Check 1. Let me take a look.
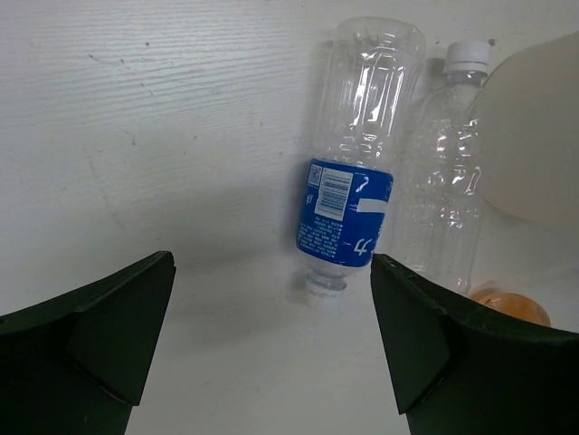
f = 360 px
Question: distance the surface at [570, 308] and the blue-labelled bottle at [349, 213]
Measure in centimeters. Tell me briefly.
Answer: 36.5 cm

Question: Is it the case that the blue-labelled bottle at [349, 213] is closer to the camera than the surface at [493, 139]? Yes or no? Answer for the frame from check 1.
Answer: Yes

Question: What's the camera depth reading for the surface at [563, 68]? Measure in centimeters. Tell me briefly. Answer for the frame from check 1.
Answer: It's 24.1 cm away.

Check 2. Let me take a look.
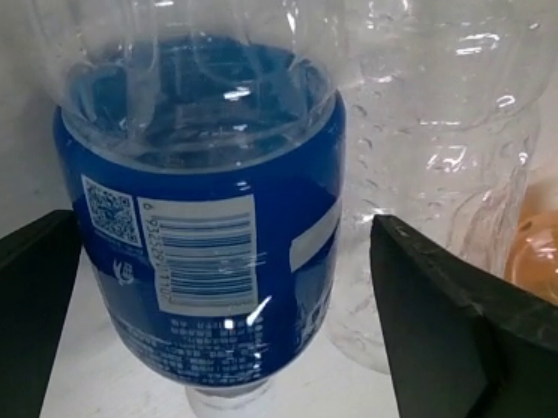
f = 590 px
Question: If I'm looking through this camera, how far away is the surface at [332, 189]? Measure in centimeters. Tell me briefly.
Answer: Roughly 12.7 cm from the viewpoint.

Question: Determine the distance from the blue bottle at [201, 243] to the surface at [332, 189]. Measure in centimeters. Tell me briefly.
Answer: That's roughly 3.1 cm.

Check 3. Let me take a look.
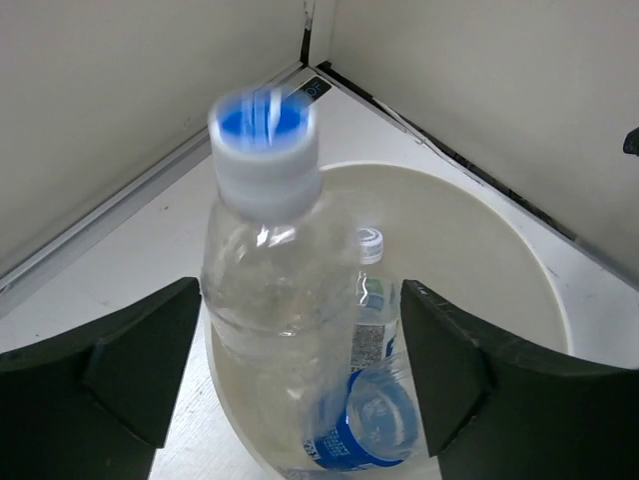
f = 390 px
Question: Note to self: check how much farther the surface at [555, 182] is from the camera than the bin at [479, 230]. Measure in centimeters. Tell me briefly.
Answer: The surface at [555, 182] is farther by 29.3 cm.

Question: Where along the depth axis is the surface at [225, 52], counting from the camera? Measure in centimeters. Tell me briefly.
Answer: Estimated at 50.1 cm.

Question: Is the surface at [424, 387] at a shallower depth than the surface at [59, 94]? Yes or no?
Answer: Yes

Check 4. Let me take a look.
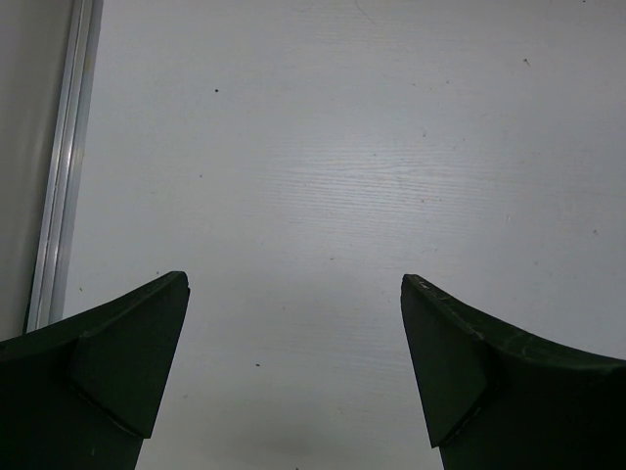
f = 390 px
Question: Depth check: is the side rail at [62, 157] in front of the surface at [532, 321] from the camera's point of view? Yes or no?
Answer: No

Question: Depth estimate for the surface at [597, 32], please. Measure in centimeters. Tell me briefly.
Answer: Roughly 41.9 cm from the viewpoint.

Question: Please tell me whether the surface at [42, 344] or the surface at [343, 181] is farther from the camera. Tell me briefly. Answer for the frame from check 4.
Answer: My answer is the surface at [343, 181].

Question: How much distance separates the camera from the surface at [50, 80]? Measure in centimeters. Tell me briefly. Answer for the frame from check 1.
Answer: Somewhere near 23.0 cm.

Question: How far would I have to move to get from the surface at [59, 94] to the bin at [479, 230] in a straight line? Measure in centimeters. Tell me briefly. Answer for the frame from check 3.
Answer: They're about 38.5 cm apart.

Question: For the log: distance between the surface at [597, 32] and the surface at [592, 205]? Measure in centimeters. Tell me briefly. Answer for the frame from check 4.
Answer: About 19.2 cm apart.

